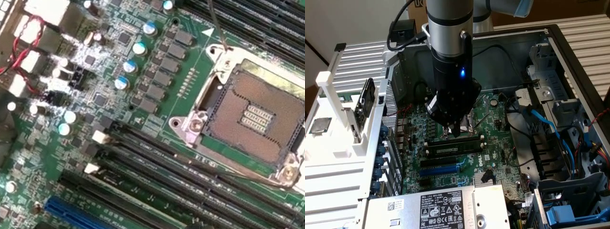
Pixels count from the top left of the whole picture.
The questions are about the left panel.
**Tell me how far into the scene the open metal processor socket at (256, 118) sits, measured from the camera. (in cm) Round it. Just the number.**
21

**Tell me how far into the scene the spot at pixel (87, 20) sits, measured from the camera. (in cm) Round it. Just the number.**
22

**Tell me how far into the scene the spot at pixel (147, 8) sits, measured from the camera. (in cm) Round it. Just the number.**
22

